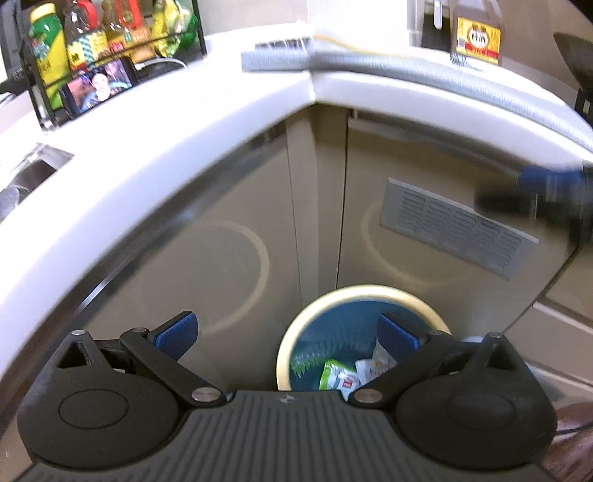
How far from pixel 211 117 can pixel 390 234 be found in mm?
315

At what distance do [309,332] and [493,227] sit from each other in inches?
13.46

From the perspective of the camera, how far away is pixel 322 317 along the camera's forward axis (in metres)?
0.476

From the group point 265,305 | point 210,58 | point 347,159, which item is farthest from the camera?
point 210,58

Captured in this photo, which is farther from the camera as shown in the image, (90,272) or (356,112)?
(356,112)

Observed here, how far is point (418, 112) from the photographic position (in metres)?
0.241

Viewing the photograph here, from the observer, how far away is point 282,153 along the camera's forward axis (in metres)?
0.313

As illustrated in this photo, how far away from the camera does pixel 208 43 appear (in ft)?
1.757

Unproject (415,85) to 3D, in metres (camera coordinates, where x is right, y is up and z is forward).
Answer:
(0.131, 0.168, 0.227)

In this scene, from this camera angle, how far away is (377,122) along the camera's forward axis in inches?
11.65

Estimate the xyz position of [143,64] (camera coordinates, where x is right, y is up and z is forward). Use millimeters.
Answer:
(-308, 390, 429)

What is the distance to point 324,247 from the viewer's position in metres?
0.517

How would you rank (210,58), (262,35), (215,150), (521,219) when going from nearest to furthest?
(215,150) → (521,219) → (262,35) → (210,58)

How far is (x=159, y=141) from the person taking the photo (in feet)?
0.563

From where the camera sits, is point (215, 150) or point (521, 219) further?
point (521, 219)

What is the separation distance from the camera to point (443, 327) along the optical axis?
1.288 feet

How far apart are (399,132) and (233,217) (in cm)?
21.6

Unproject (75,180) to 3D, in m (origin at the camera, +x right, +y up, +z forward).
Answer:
(-0.158, 0.050, 0.154)

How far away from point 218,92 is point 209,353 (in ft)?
1.015

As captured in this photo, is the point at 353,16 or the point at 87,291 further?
the point at 353,16

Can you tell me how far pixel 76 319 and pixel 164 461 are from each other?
0.174m

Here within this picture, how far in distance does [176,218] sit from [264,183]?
12.3cm

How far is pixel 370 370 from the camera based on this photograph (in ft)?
1.883
